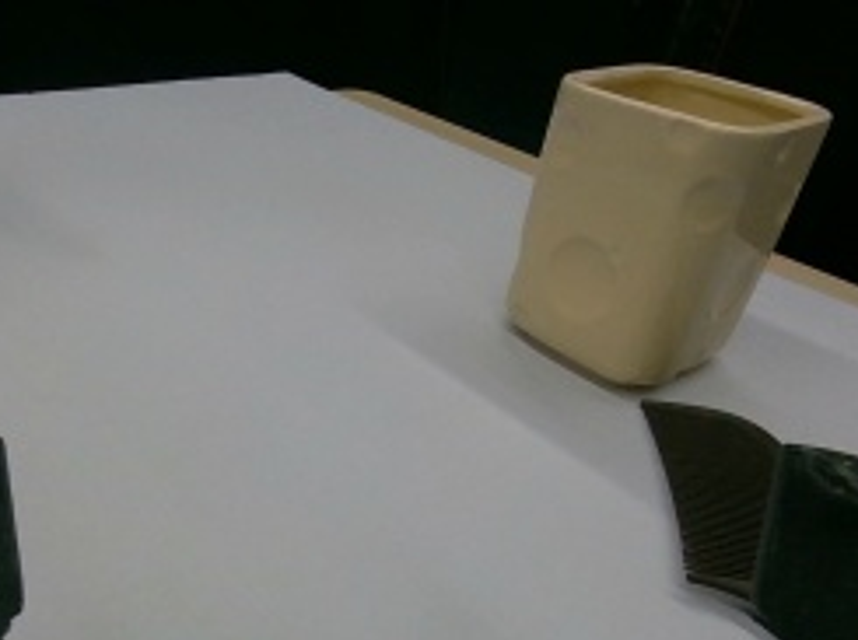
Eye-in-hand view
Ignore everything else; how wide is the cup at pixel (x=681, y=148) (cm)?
about 9cm

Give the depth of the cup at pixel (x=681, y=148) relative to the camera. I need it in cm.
about 26cm

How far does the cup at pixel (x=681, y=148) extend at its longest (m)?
about 0.14m

